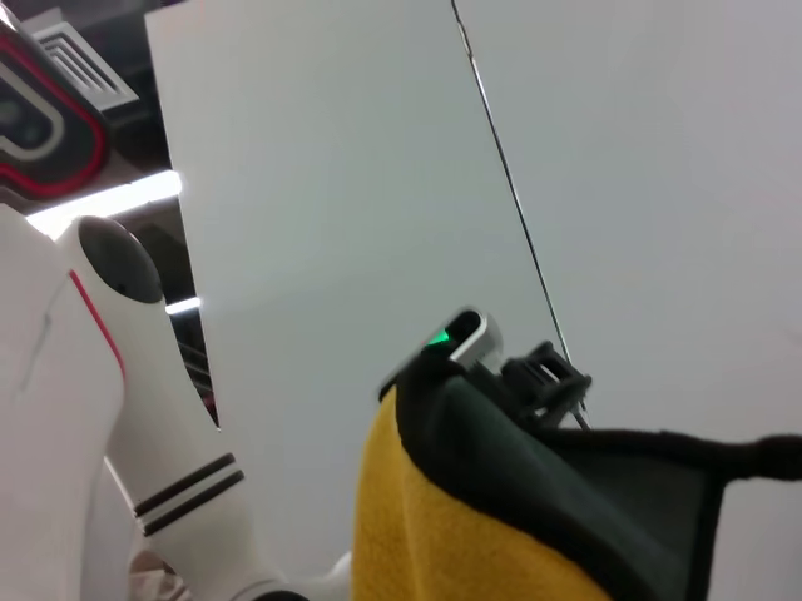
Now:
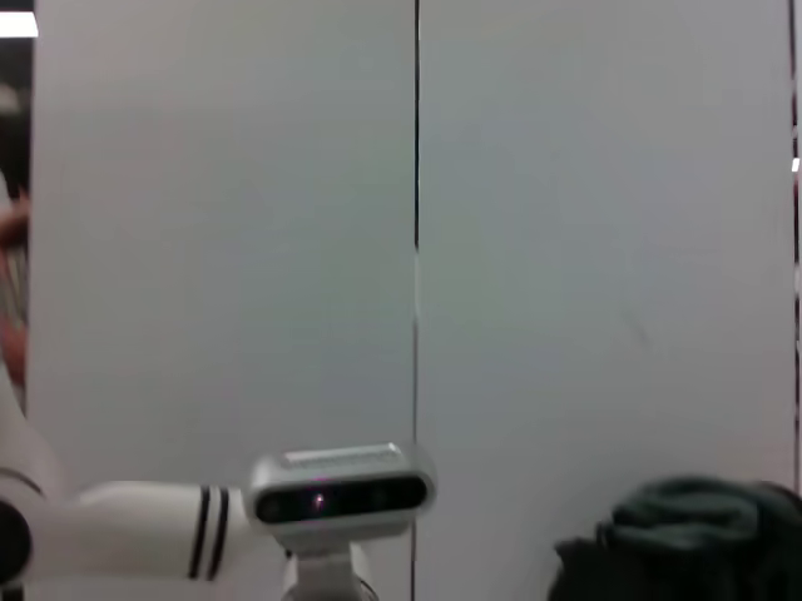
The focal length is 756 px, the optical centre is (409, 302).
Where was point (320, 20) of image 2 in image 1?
[419, 178]
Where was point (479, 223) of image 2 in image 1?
[616, 301]
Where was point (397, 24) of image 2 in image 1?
[486, 159]
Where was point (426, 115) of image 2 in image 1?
[534, 224]
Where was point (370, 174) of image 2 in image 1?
[499, 288]
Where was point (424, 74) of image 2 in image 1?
[521, 191]
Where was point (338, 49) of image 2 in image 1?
[441, 195]
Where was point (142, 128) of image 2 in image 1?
[293, 310]
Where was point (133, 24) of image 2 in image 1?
[268, 230]
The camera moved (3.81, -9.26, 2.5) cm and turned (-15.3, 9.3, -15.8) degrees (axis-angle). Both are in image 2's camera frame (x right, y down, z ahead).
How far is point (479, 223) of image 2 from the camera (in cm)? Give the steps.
Same point in image 1: (616, 301)
Lens distortion: small
Corrected for the turn = (616, 301) rotated by (15.3, -9.3, 15.8) degrees = (514, 140)
Disparity in y = 140 − 223 = -83 px
Pixels from centre = 140 − 302 = -162 px
Depth = (focal length × move down − pixels from centre × move ahead) ÷ disparity = (756 × (-9.26) − (-162) × 2.5) ÷ (-83) = (-7000.56 − (-405)) ÷ (-83) = -6595.56 ÷ (-83) = 79.5 cm
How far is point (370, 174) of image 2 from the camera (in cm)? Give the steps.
Same point in image 1: (499, 288)
Lens distortion: small
Corrected for the turn = (499, 288) rotated by (15.3, -9.3, 15.8) degrees = (407, 92)
Disparity in y = 92 − 174 = -82 px
Pixels from centre = 92 − 302 = -210 px
Depth = (focal length × move down − pixels from centre × move ahead) ÷ disparity = (756 × (-9.26) − (-210) × 2.5) ÷ (-82) = (-7000.56 − (-525)) ÷ (-82) = -6475.56 ÷ (-82) = 79.0 cm
